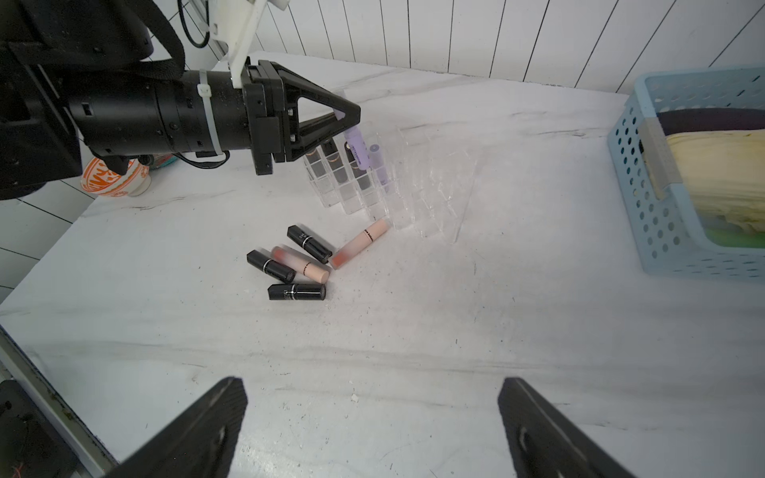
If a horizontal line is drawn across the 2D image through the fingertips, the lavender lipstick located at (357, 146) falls above it.
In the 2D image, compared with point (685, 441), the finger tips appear higher.
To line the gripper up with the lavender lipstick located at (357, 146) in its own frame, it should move 2 cm to the left and 4 cm up.
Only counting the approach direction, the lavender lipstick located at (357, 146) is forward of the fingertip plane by 26 cm.
